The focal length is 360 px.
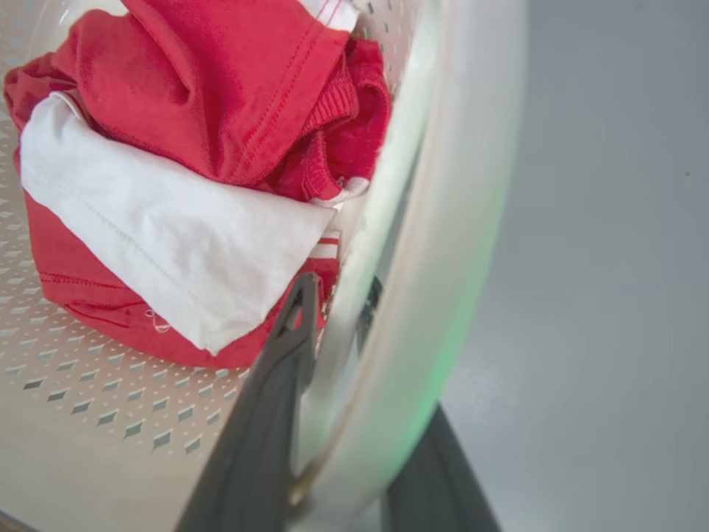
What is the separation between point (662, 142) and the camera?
25.3 cm

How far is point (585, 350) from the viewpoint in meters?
0.298

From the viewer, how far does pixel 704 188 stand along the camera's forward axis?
25.6 centimetres

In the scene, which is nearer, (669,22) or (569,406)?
(669,22)

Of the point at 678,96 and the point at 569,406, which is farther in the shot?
the point at 569,406

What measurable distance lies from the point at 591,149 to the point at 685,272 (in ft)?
0.376

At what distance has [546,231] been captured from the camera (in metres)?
0.280

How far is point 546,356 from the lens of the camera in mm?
303

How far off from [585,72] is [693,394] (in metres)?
0.261

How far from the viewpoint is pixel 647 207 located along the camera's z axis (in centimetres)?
26.5

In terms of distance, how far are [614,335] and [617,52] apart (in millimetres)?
203

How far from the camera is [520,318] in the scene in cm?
30.0

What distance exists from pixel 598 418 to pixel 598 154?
21.0 centimetres

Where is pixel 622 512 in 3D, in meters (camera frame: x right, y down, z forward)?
(0.215, 0.198, 0.296)

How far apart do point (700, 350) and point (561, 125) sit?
204mm

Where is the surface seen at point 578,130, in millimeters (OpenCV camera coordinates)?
(156, -95, 259)

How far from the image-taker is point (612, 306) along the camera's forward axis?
28.6cm

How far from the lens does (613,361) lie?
29.7 cm

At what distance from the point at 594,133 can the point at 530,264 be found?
0.101 metres

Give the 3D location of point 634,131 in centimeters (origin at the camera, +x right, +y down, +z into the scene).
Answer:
(19.0, -9.2, 25.3)
